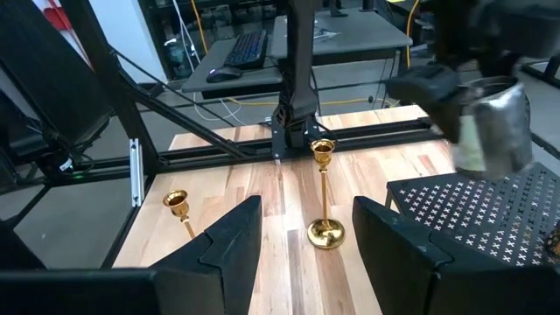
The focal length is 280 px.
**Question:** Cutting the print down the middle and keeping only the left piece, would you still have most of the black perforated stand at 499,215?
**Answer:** no

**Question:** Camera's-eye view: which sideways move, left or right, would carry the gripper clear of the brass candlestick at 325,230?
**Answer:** left

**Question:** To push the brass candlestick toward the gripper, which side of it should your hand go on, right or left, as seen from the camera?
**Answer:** right

